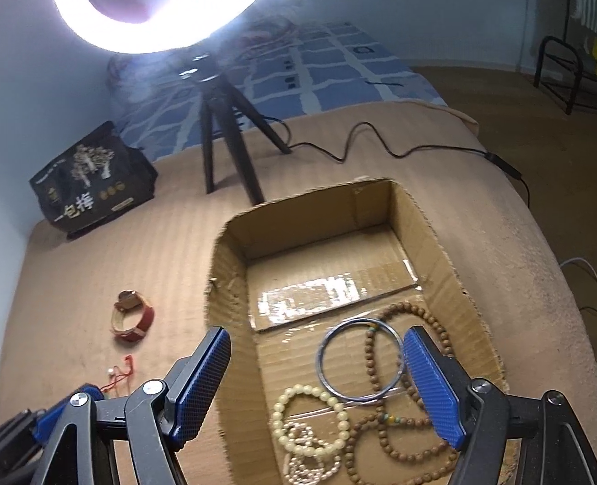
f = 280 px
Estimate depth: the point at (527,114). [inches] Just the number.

34.2

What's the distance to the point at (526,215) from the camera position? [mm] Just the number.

254

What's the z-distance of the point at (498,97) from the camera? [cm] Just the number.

97.4

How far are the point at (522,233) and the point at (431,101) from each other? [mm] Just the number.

323

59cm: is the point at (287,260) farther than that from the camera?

no

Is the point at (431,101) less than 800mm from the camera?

yes

